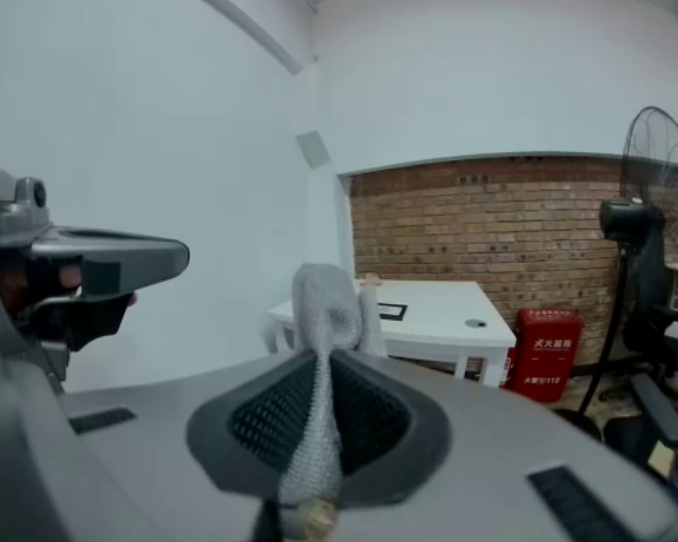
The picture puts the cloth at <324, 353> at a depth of 10.8 centimeters.
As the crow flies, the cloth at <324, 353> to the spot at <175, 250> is 11.3 centimeters.
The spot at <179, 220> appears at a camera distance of 51.7 centimeters.
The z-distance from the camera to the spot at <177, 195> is 50.3 centimeters.
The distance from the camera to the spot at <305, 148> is 109.9 centimeters.
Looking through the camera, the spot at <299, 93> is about 98.6 centimeters away.
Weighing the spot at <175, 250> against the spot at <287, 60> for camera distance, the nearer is the spot at <175, 250>.
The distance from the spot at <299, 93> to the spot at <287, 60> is 23.3 centimeters.
